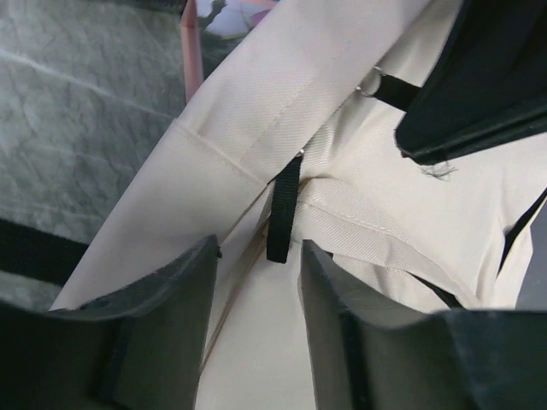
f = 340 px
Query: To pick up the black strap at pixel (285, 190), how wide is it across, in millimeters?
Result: 10 millimeters
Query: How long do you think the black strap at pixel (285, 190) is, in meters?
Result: 0.047 meters
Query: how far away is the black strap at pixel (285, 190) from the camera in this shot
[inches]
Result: 5.9 inches
